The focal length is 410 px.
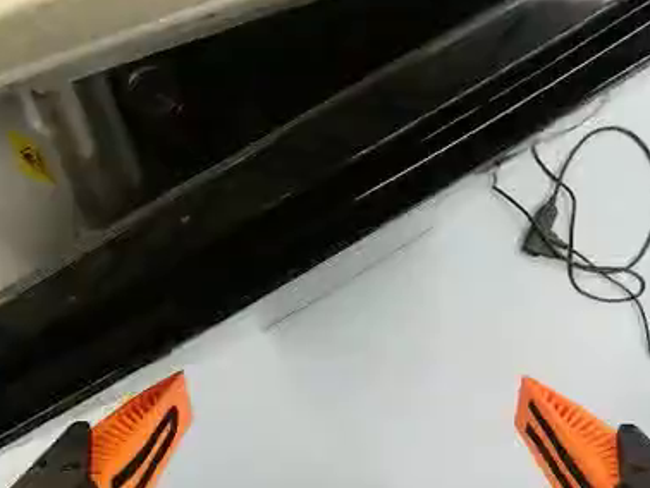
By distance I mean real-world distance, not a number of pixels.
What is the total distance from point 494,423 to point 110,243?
945 mm

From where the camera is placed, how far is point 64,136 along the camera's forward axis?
0.322 meters

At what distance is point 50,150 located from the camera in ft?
0.984

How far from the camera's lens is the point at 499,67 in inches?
7.06

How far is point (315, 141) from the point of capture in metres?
0.179

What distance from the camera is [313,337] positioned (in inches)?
35.10

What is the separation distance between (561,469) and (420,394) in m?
0.812

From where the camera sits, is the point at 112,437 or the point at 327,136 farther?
the point at 327,136

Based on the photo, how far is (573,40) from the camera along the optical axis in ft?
0.592

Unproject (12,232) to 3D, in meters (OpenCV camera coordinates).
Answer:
(-0.202, -0.006, 0.281)

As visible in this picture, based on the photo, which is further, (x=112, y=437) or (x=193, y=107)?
(x=193, y=107)

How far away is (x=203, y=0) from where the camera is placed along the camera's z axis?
15.0 centimetres

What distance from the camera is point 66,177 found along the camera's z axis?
0.309 metres

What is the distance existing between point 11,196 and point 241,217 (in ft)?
0.615

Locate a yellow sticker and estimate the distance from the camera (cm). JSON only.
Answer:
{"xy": [30, 158], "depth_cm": 27.7}

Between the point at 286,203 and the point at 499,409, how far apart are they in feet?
2.997

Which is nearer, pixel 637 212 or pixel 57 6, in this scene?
pixel 57 6

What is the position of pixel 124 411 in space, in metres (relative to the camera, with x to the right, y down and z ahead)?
(-0.072, 0.061, 0.146)
